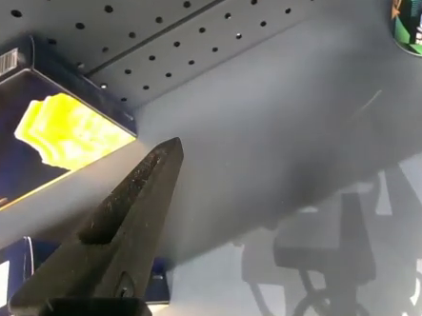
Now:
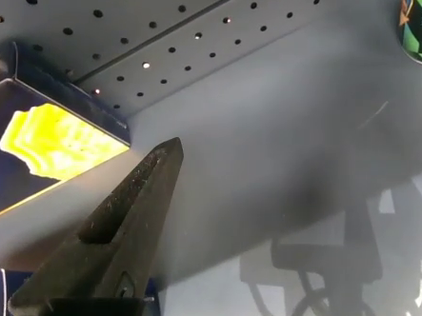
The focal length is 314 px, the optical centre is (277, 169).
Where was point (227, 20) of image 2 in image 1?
[228, 16]
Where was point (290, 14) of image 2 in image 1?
[288, 10]
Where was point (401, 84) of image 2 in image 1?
[394, 73]
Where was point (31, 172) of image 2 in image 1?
[43, 162]
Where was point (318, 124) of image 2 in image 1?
[316, 112]
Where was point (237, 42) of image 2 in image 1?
[238, 37]
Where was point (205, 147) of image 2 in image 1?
[208, 135]
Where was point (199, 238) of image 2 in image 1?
[204, 220]
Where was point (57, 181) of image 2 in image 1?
[67, 170]
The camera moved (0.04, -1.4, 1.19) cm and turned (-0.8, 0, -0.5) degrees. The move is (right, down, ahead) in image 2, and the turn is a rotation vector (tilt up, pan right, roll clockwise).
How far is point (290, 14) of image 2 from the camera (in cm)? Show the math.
Match in image 1: (288, 10)
Lens distortion: small
With the camera's turn undone = (288, 10) rotated by (0.8, 0, 0.5) degrees = (289, 5)
Disparity in y = 5 - 14 = -9 px, too small to triangulate
Estimated depth ~ 24.9 cm
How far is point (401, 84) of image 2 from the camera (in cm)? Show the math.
Match in image 1: (394, 73)
Lens distortion: small
With the camera's turn undone = (394, 73) rotated by (0.8, 0, 0.5) degrees = (395, 69)
Disparity in y = 69 - 84 = -15 px
Pixels from centre = 69 - 169 = -100 px
Depth = (focal length * move down - pixels from centre * move ahead) / disparity = (314 * (-1.4) - (-100) * 1.19) / (-15) = (-439.6 - (-119)) / (-15) = -320.6 / (-15) = 21.4 cm
